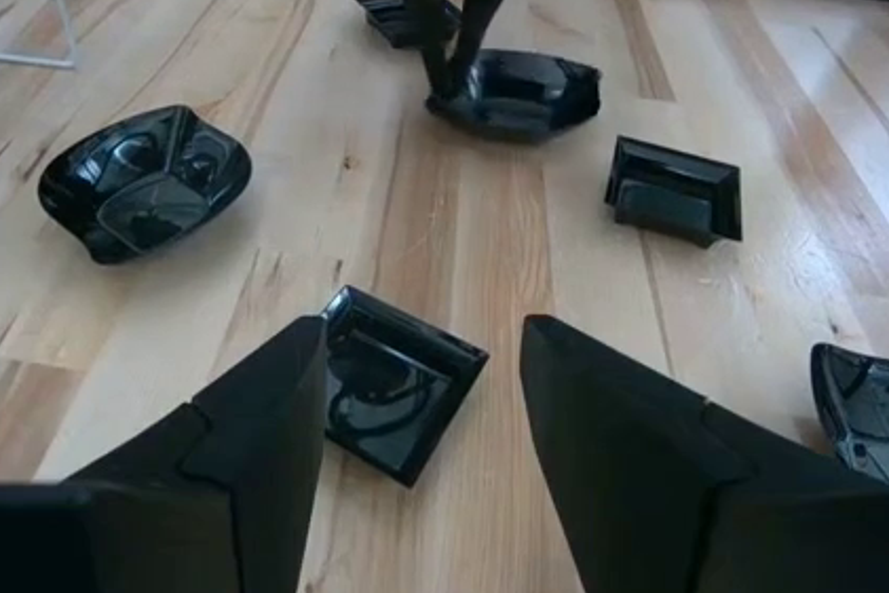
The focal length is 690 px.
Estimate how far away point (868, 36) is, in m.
0.508
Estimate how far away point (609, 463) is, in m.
0.077
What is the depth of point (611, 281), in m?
0.303
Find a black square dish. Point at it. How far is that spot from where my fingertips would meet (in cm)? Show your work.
Where the fingertips would meet: pixel (428, 351), depth ≈ 11.0 cm
Black square dish: pixel (406, 370), depth ≈ 25.1 cm
Ahead = object depth - fingertip depth = 25.1 - 11.0 = 14.1 cm
Right of the fingertips ≈ 0.5 cm
Down from the fingertips ≈ 3.2 cm
Distance = √(ahead² + right² + down²) = √(14.1² + 0.5² + 3.2²) = 14.5 cm
